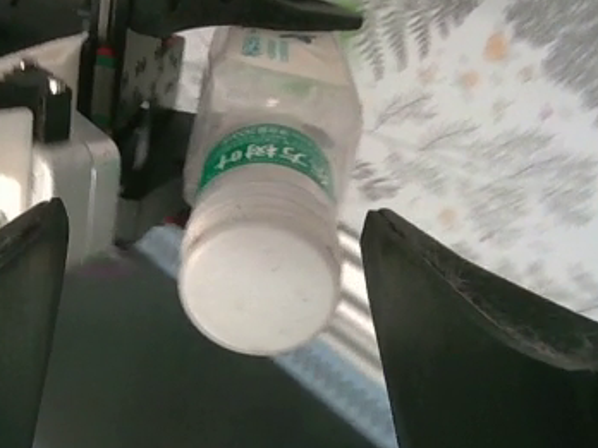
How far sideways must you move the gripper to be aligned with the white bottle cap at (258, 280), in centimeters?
right by 1.0 cm
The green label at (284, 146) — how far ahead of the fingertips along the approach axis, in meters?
0.040 m
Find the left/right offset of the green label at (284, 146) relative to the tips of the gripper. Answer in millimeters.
right by 19 mm
